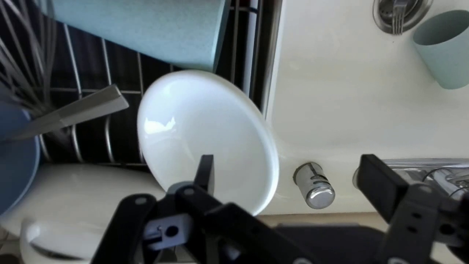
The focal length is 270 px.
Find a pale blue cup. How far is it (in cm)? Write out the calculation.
Position in the image: (442, 34)
Endpoints: (440, 13), (440, 85)
Size in pixels = 85 - 13 = 72 px
Physical size ≈ 13.3 cm
Distance from the camera = focal length · physical size / size in pixels = 270 · 13.3 / 72 = 49.9 cm
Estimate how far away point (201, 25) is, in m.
0.182
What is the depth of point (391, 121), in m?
0.574
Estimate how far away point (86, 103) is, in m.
0.197
